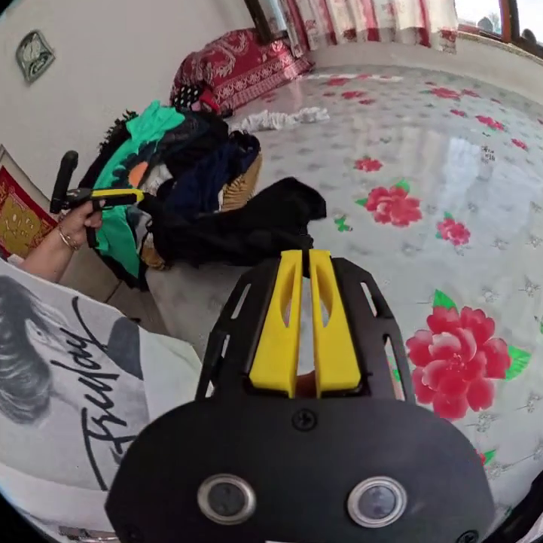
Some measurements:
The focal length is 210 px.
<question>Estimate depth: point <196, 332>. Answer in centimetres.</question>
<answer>around 50.4 centimetres</answer>
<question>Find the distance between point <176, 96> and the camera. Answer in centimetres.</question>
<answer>around 140.9 centimetres</answer>
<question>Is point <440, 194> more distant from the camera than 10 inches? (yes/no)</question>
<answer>yes</answer>
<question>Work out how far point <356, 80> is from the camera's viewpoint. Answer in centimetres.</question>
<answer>around 105.6 centimetres</answer>
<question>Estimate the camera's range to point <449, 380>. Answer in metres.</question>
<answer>around 0.259 metres</answer>
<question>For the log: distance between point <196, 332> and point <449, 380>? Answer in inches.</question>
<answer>around 21.8 inches</answer>
